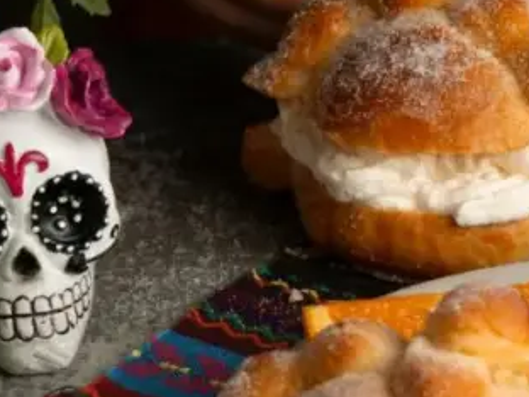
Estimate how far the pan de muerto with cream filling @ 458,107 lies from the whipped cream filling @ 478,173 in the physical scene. 0.027 metres
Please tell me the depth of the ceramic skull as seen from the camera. 0.747 metres
